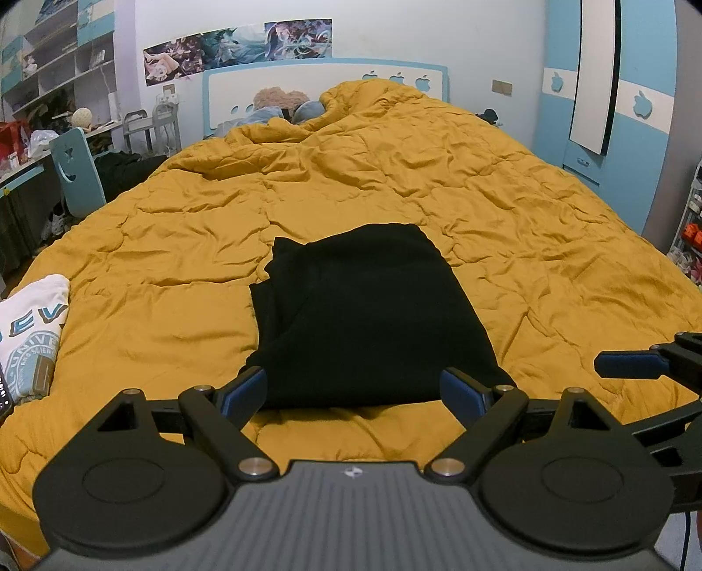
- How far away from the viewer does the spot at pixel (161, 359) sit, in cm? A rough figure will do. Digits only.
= 30
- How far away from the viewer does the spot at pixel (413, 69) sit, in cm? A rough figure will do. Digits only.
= 171
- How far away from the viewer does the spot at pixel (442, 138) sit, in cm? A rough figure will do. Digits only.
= 88
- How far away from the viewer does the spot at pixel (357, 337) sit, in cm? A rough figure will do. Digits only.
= 31
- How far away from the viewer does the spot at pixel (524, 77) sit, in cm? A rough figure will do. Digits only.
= 176
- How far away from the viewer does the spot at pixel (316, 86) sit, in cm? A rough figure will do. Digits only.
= 172
